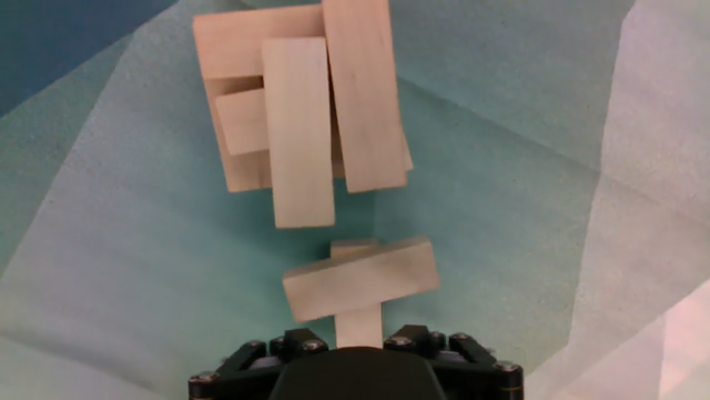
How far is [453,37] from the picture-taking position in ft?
0.83

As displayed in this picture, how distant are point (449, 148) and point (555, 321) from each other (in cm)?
12.1

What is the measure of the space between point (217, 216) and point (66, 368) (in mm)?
128

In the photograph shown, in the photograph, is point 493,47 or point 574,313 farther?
point 574,313

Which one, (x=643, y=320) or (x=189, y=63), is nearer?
(x=189, y=63)

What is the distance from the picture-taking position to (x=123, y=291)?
0.911 feet

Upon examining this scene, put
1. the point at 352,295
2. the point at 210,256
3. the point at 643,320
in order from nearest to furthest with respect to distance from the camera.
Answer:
the point at 352,295, the point at 210,256, the point at 643,320

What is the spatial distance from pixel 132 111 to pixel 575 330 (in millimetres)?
273

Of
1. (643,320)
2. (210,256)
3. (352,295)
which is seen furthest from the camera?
(643,320)

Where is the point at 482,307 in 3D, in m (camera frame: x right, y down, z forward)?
(0.071, 0.058, 0.289)

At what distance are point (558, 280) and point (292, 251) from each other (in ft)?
0.50

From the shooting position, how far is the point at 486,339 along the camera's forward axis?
29.4 cm

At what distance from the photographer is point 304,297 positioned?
249mm

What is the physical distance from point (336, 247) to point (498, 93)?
116 mm

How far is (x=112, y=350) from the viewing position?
0.937 ft

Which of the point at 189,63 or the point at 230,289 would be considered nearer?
the point at 189,63

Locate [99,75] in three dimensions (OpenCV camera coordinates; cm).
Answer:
(-12.9, -6.6, 25.0)

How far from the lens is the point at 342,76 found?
0.652 ft

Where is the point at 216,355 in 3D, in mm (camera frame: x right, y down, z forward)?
(-82, 85, 289)

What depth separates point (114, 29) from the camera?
0.24 m

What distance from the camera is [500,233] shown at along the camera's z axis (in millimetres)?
279

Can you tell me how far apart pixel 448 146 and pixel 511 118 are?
1.41 inches

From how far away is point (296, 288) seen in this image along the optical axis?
247 mm
